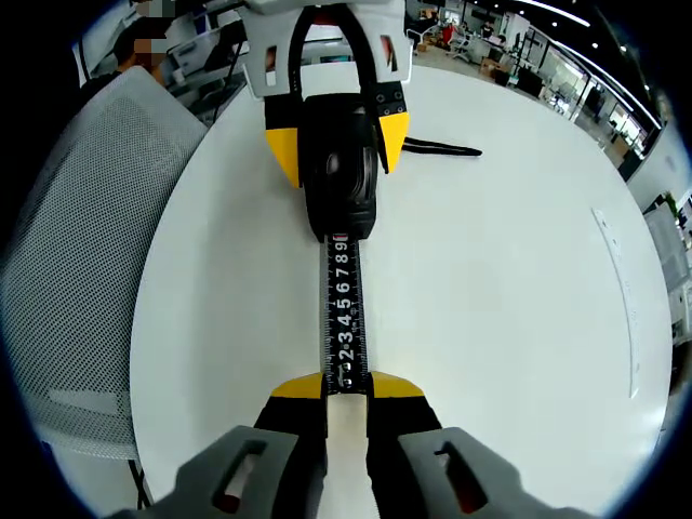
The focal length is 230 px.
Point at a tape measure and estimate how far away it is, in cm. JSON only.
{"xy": [344, 357], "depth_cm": 11.7}
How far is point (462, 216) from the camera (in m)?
0.169
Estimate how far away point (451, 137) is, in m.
0.218
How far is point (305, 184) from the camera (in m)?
0.128
